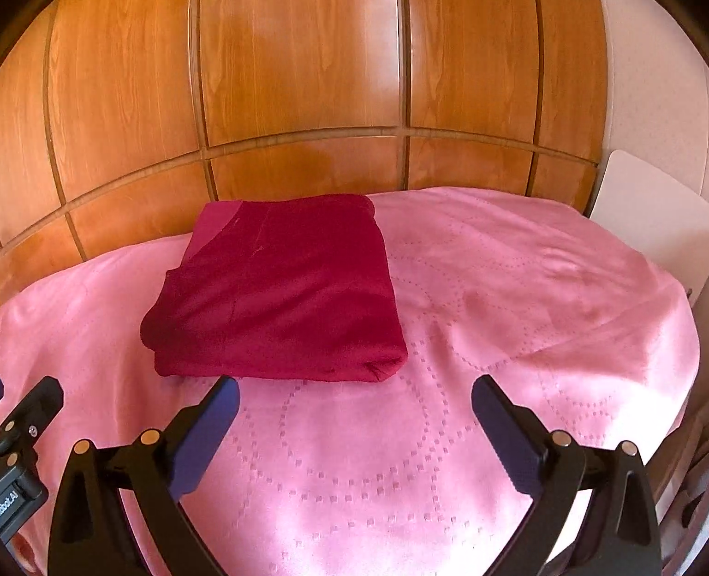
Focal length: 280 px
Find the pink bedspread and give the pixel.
x=493, y=314
